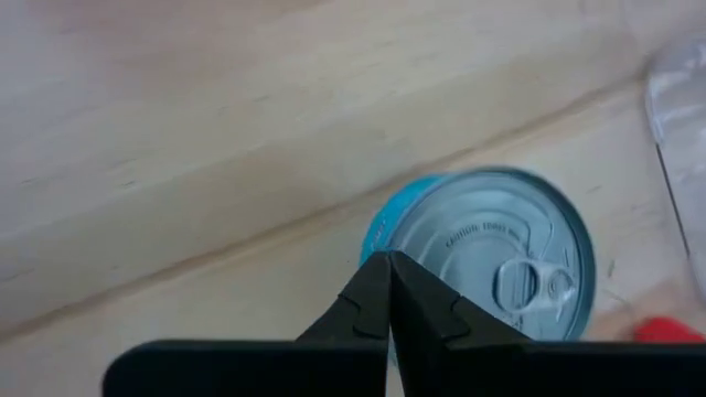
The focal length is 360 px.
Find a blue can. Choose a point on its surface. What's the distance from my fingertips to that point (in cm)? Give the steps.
Where the fingertips would meet: at (389, 264), depth ≈ 11.0 cm
Blue can: at (484, 265), depth ≈ 12.3 cm
Forward = object depth − fingertip depth = 12.3 − 11.0 = 1.3 cm
Right of the fingertips ≈ 3.4 cm
Down from the fingertips ≈ 0.3 cm
Distance = √(forward² + right² + down²) = √(1.3² + 3.4² + 0.3²) = 3.7 cm
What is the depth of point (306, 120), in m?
0.141
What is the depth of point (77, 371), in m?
0.130
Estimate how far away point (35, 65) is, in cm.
12.2
